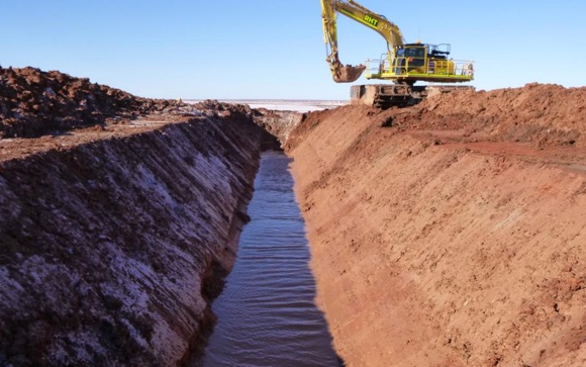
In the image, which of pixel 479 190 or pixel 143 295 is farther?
pixel 479 190

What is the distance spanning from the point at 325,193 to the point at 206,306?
10935 mm

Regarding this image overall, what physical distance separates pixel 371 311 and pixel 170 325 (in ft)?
14.1

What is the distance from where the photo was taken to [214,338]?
34.2 ft

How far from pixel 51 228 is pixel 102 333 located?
2233 millimetres

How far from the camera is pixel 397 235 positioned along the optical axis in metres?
12.0

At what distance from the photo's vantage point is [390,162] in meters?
17.0

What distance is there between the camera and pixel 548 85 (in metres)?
17.4

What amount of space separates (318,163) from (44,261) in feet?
74.5

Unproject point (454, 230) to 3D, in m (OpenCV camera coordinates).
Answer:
(3.48, 1.01, 10.06)

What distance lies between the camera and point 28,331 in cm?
614

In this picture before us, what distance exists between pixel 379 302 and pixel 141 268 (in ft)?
17.0

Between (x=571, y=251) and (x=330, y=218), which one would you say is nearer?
(x=571, y=251)

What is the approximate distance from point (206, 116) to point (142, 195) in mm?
20850

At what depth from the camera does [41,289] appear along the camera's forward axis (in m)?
6.85

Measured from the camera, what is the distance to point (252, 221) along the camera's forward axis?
66.3 feet

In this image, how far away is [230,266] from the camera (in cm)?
1473

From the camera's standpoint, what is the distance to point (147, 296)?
8940mm

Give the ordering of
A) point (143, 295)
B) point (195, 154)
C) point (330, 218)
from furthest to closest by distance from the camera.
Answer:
1. point (195, 154)
2. point (330, 218)
3. point (143, 295)

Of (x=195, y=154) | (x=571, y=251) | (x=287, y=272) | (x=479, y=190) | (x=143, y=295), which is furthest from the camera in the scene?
(x=195, y=154)

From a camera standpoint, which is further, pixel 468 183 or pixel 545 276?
pixel 468 183

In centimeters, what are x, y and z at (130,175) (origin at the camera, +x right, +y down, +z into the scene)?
(-464, -23, 1323)

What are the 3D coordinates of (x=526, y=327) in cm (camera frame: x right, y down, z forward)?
(332, 204, 661)
